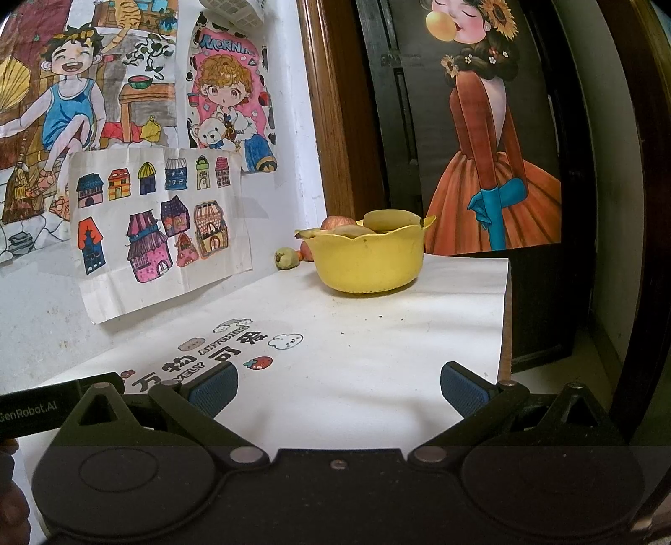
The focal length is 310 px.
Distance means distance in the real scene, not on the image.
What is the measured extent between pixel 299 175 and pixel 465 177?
0.54m

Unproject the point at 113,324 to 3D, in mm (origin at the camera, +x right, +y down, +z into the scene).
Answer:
(-345, 54, 388)

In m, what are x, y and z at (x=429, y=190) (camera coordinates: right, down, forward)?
(0.285, -0.311, 0.932)

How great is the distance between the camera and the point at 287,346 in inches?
13.86

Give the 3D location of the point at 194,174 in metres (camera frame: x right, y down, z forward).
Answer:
(-0.269, -0.213, 0.510)

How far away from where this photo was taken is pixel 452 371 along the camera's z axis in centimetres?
11.7

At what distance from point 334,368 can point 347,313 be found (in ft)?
0.45

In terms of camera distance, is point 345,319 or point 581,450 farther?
point 345,319

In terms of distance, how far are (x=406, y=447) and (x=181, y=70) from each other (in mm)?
679

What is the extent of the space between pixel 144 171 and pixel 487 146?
0.99 metres

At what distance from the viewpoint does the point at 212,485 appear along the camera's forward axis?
4.3cm

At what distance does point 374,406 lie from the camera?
0.23m

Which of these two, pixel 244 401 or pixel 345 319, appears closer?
pixel 244 401

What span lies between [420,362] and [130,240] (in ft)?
1.48

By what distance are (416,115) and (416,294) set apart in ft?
2.30

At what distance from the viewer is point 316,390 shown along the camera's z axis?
0.864 ft

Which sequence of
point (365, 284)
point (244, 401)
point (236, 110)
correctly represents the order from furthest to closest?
1. point (236, 110)
2. point (365, 284)
3. point (244, 401)

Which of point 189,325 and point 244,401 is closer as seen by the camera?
point 244,401

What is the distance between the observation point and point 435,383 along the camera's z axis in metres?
0.25

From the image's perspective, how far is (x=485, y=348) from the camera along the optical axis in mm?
283

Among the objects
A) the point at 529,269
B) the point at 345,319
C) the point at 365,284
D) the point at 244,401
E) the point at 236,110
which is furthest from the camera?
the point at 529,269

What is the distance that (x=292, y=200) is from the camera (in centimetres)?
77.7

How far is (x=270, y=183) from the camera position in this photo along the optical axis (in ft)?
2.30
